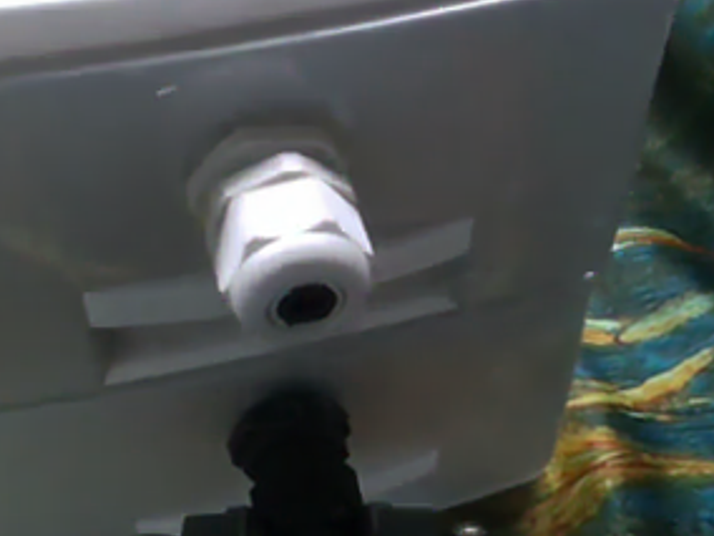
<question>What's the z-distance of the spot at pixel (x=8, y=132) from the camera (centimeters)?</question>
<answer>20.0 cm.</answer>
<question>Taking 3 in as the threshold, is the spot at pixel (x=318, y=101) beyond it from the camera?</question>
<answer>Yep.</answer>
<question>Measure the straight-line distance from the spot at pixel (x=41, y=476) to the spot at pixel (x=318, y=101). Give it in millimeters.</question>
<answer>117 mm.</answer>
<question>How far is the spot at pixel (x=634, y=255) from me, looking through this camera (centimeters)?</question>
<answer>42.3 cm.</answer>
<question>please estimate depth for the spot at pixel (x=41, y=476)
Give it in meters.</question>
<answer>0.267 m.</answer>
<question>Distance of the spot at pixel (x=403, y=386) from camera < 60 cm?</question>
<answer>Yep.</answer>
